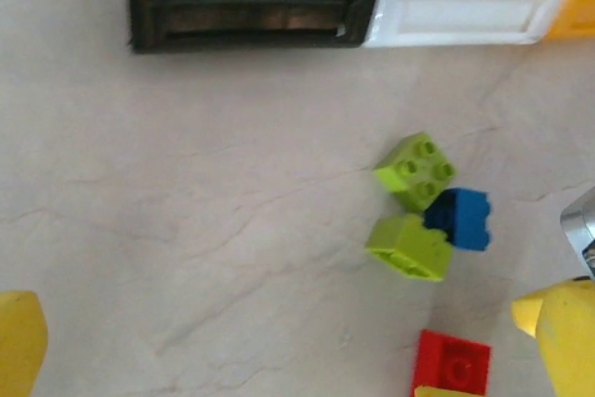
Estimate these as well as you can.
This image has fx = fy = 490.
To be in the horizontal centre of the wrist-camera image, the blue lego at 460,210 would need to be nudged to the left.
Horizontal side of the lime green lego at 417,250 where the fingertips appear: left
